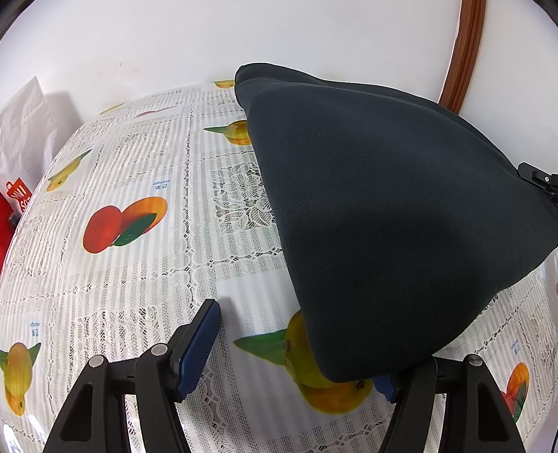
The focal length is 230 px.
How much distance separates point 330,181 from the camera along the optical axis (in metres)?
0.10

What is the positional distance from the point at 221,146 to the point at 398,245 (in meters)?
0.21

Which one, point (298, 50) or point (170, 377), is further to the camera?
point (298, 50)

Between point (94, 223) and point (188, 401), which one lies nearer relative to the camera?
point (188, 401)

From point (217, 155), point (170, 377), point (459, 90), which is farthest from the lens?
point (459, 90)

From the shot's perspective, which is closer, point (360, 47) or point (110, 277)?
point (110, 277)

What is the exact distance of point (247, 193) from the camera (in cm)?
18.9

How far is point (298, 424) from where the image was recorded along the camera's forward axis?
0.268 feet

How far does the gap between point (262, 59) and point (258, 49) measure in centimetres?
2.5

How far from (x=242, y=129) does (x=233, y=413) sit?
27.7 centimetres

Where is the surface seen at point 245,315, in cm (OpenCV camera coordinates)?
(-1.9, 4.9, 12.2)

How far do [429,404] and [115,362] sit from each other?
109 millimetres

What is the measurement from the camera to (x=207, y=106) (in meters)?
0.32

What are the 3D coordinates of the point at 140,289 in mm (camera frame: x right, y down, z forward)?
(-90, 39, 127)

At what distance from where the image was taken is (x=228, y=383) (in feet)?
0.31

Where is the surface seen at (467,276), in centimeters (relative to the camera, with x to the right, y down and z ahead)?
(6.6, 1.6, 6.1)

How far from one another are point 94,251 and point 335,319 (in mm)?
183

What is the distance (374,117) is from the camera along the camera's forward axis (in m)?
0.13

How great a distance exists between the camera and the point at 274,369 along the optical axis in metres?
0.10

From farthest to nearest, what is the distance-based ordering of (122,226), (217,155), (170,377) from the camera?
(217,155) > (122,226) > (170,377)

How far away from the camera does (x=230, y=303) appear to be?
127mm

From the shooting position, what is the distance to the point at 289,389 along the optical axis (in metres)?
0.10

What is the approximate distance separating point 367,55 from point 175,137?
1.629 feet
